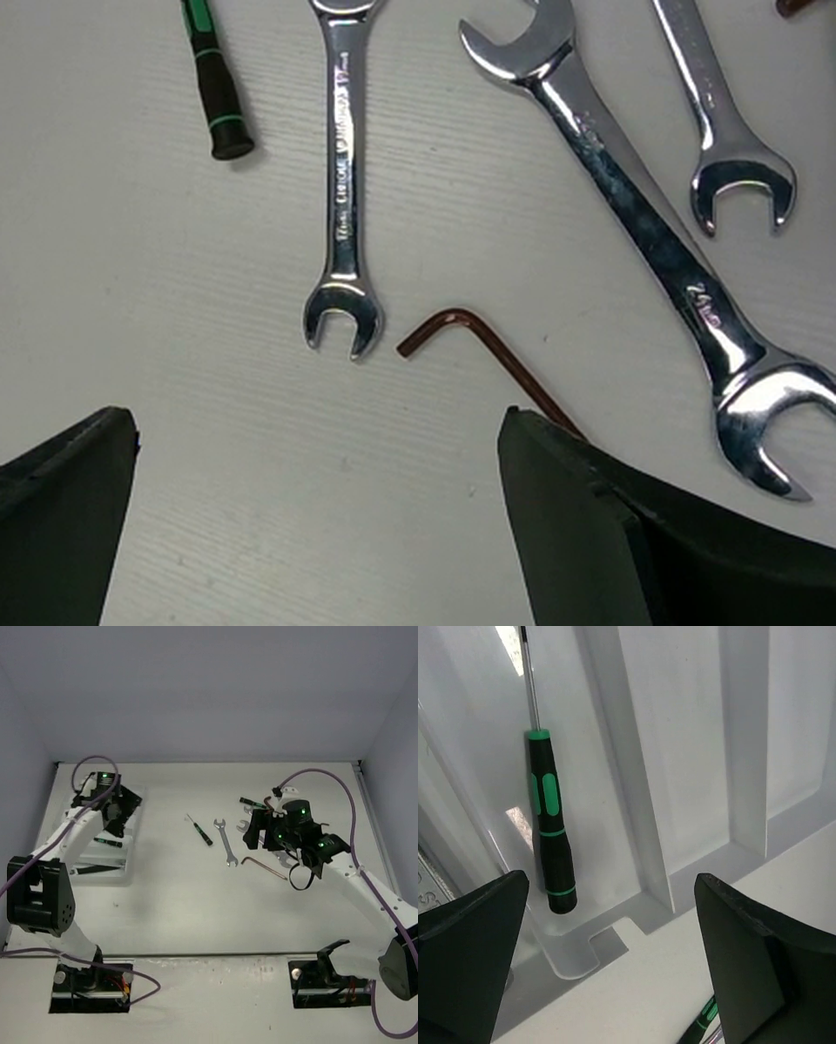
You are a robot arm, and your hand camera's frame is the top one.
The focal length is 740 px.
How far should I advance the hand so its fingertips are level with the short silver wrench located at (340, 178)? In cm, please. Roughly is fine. 17cm.
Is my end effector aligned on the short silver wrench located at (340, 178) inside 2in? No.
